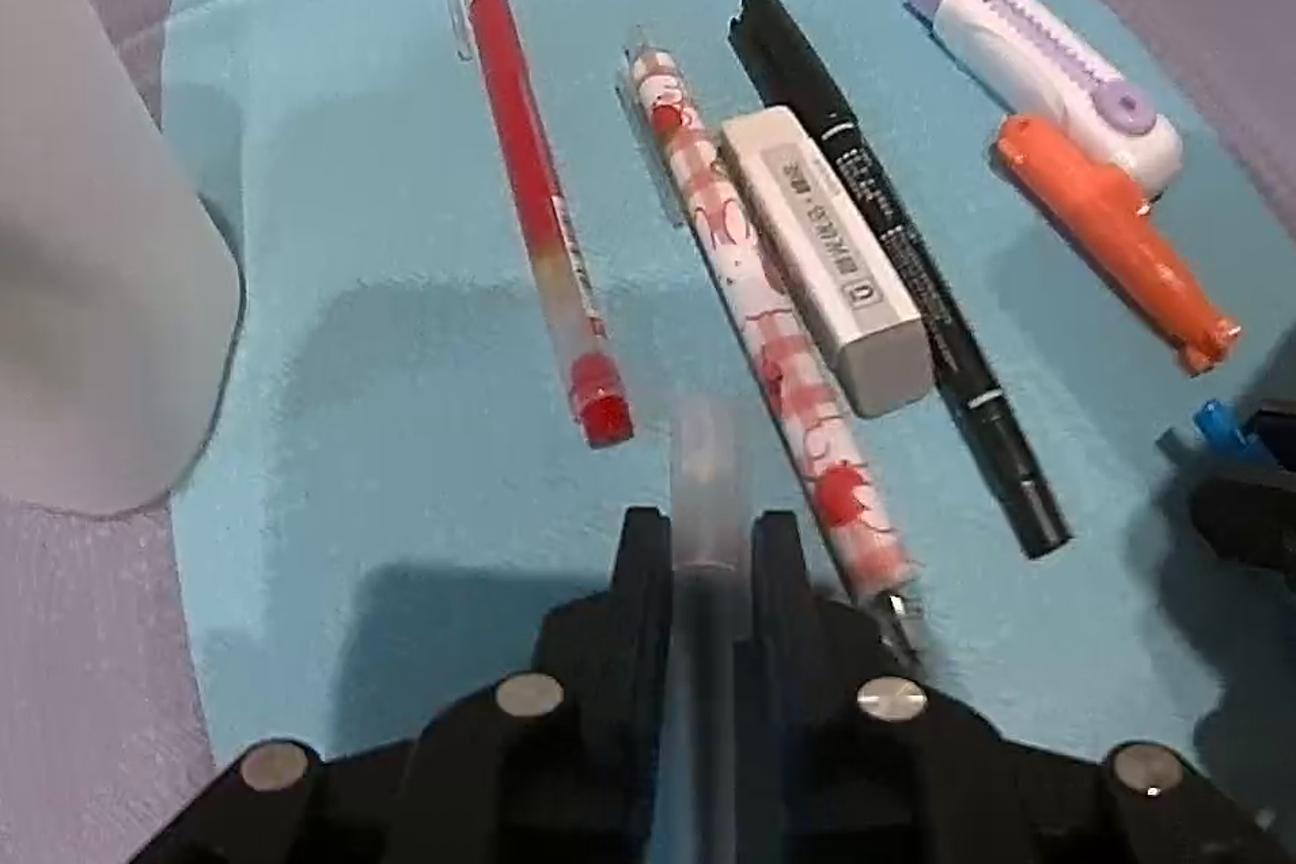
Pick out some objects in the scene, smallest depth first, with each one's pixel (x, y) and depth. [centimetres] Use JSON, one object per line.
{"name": "red and white pen", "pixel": [845, 500], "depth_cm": 12.6}
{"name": "white eraser", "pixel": [863, 318], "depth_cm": 13.9}
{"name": "orange marker", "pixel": [1101, 207], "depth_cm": 15.7}

